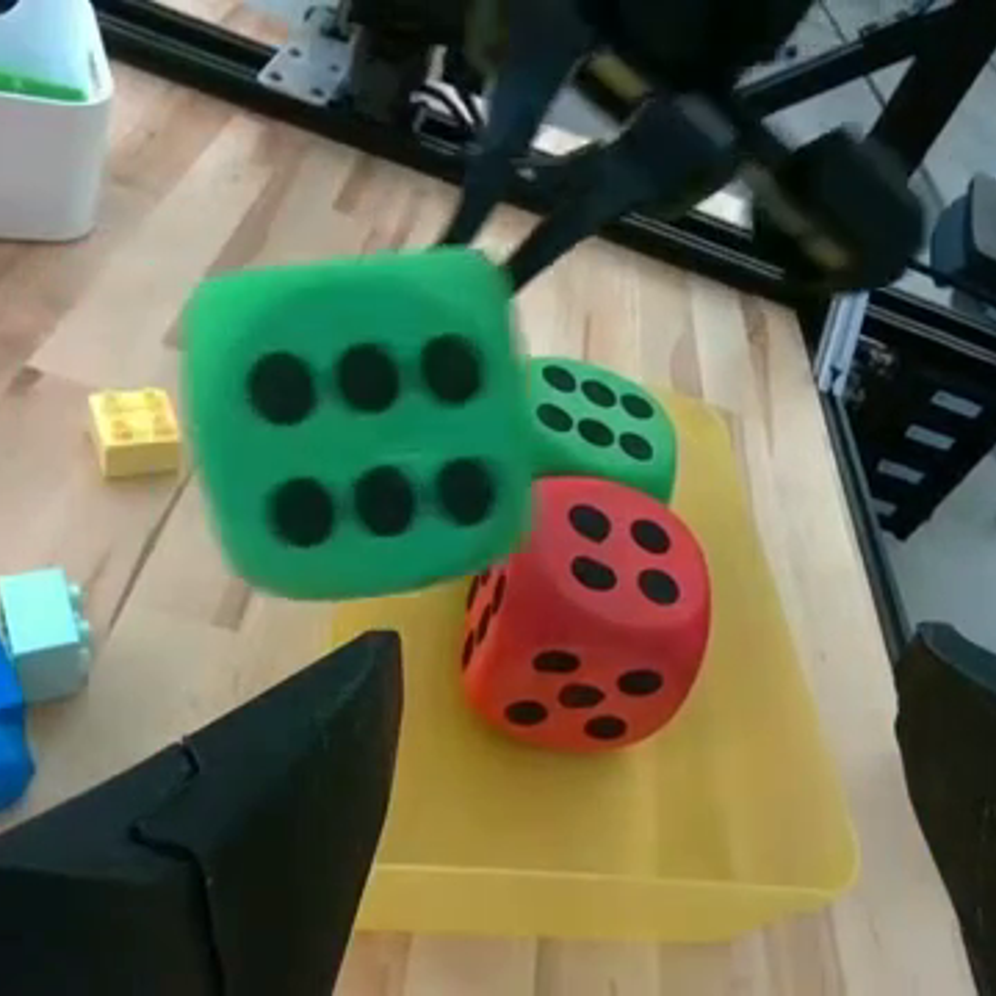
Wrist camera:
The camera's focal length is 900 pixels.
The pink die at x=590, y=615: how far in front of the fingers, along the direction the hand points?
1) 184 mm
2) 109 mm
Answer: 1
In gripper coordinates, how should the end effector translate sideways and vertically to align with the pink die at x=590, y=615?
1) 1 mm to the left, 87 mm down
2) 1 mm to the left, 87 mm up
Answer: 1
